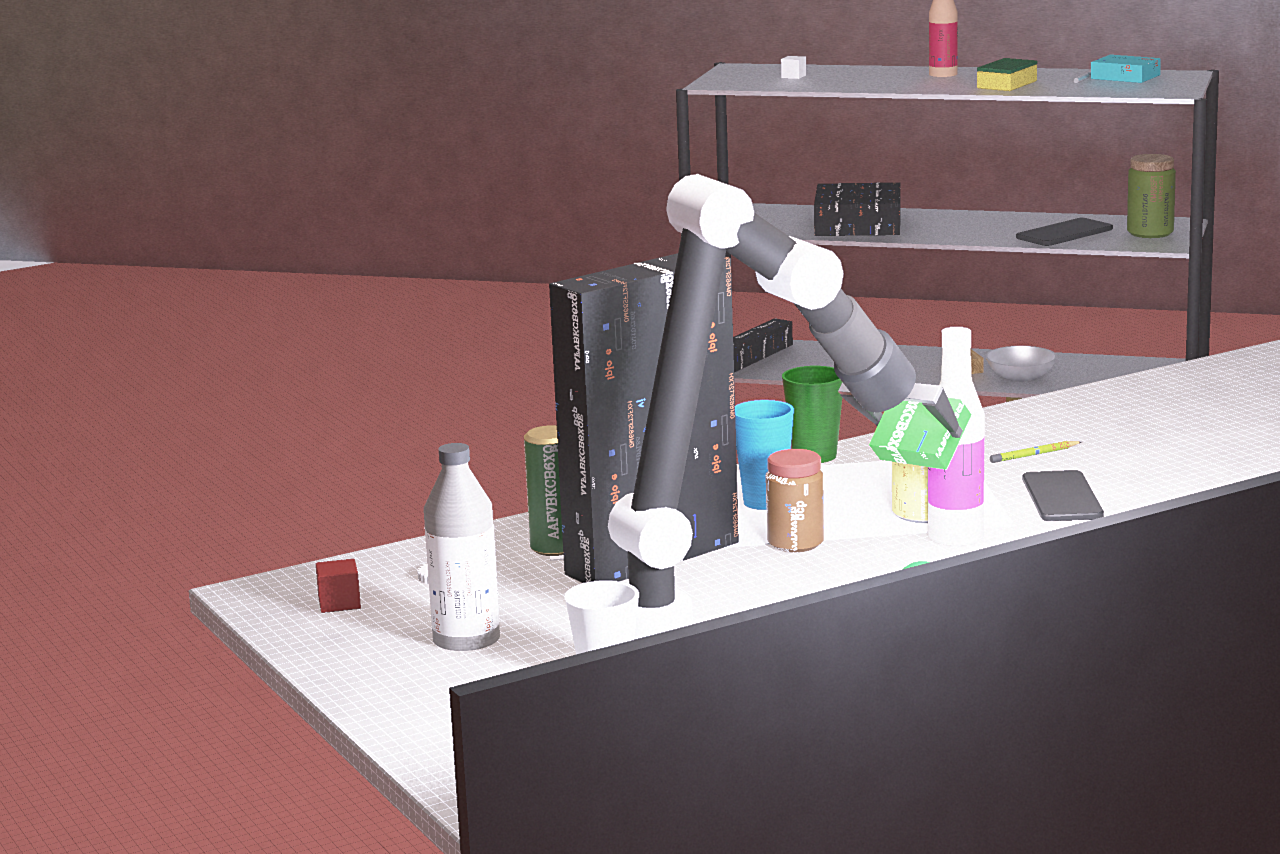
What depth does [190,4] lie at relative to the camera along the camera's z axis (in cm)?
658.6

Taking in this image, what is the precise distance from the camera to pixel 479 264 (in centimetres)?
658.0

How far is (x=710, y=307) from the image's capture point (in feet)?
7.812

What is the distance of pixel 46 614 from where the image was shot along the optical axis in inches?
177.39

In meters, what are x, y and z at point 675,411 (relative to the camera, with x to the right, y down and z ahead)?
(0.034, -0.015, 2.394)

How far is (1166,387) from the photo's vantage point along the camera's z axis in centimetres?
315.2

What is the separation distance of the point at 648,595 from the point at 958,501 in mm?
400

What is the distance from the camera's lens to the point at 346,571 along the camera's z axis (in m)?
2.552

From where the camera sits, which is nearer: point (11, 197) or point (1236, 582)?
point (1236, 582)

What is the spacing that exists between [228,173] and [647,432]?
4500mm

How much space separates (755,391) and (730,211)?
3247 millimetres

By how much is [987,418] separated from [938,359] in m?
1.077

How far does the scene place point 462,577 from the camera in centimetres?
242.4

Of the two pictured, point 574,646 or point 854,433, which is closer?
point 574,646

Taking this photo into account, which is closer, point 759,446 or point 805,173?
point 759,446

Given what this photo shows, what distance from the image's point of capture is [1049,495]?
2775 millimetres

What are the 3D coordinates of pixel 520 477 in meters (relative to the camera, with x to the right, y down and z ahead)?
(-0.247, 0.104, 5.107)
